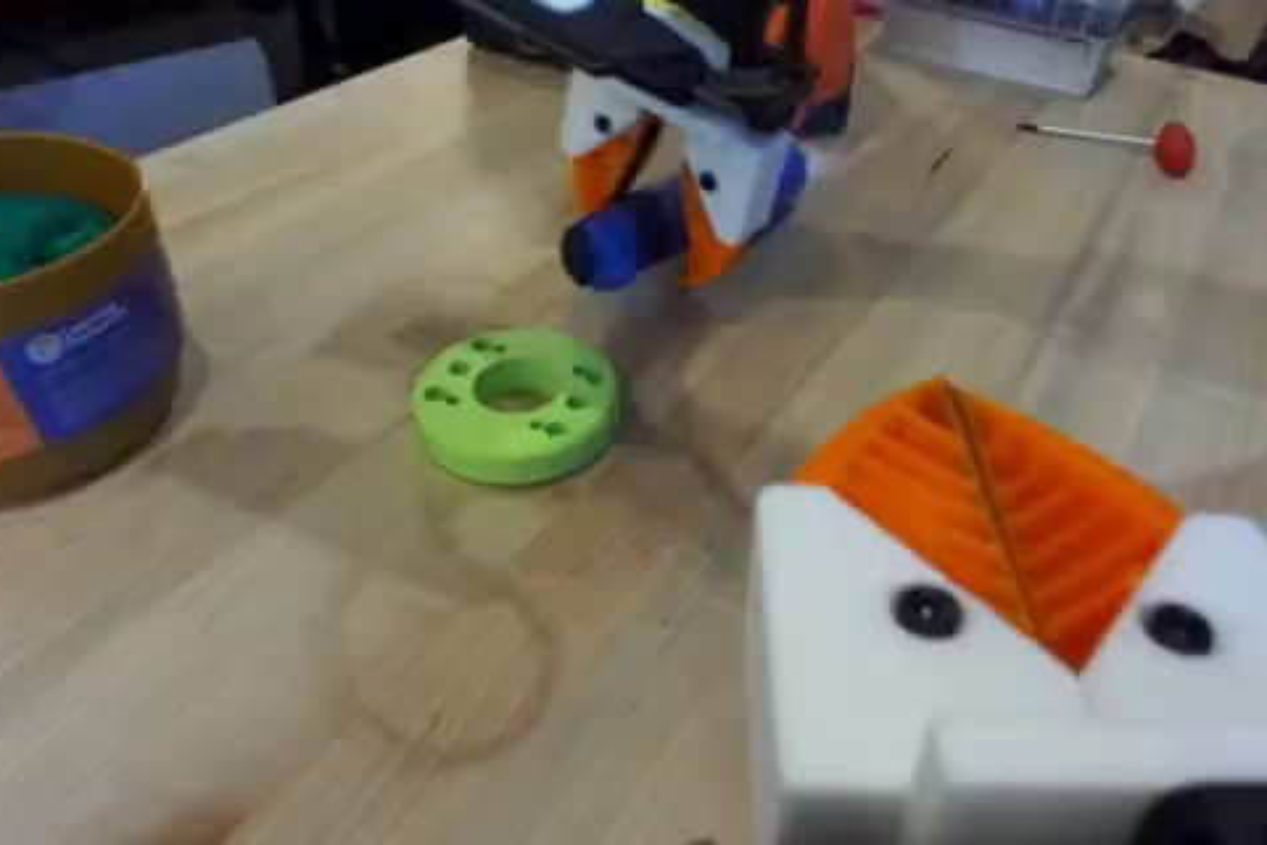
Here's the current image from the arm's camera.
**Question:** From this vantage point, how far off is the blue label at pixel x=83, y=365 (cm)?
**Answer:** About 35.4 centimeters.

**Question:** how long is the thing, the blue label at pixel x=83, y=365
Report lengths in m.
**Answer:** About 0.066 meters.

